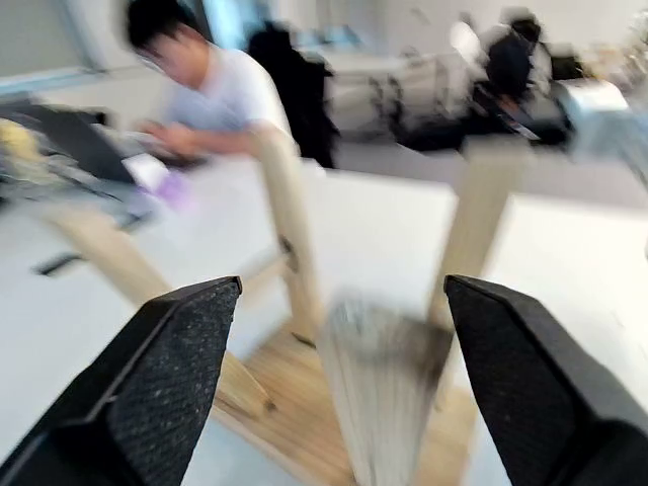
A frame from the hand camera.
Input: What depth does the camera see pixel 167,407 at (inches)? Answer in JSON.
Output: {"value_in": 2.4}
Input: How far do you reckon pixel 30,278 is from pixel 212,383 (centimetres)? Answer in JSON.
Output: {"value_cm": 67.5}
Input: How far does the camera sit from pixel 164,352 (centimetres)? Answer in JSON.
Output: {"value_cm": 6.2}
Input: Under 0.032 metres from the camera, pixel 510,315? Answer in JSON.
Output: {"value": false}
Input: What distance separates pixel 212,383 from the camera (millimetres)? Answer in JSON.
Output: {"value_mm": 83}
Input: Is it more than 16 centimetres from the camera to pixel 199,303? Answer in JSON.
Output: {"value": false}
